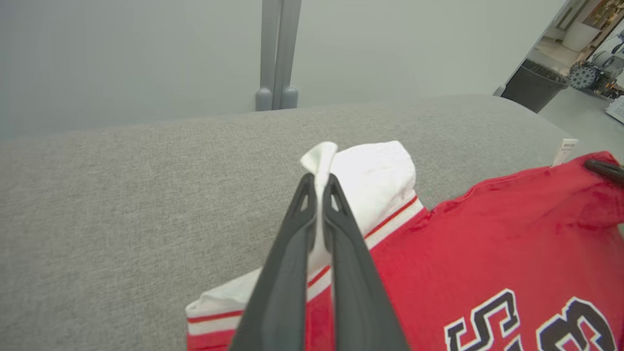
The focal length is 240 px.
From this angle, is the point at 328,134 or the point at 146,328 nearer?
the point at 146,328

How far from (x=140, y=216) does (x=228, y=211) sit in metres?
0.060

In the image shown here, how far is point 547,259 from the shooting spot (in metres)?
0.196

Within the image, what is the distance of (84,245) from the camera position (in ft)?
0.484

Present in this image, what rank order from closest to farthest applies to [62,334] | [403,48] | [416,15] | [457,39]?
[62,334]
[416,15]
[403,48]
[457,39]

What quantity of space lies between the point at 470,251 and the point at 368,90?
609 mm

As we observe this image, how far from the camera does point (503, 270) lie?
0.602 ft

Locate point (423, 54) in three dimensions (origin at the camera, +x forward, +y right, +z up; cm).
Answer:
(69.0, 32.9, 35.8)

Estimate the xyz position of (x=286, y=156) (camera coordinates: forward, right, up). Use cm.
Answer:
(23.7, -2.4, 1.8)

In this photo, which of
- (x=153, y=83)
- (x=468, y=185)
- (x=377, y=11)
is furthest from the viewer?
(x=377, y=11)

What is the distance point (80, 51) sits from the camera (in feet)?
1.276

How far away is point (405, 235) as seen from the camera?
194 mm

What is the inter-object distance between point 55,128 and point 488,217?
738 millimetres

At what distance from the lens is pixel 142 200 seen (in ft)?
0.579

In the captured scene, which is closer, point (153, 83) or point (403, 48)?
point (153, 83)

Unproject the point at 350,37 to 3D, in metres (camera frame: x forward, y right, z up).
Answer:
(0.565, 0.095, 0.331)

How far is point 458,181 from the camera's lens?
26.1 cm

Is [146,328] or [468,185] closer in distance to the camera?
[146,328]

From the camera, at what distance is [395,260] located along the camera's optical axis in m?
0.177

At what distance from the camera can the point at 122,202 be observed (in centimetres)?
17.3

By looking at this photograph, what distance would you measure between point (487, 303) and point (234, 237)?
179mm

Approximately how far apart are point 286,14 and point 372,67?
0.287 m

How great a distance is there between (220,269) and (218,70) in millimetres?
477
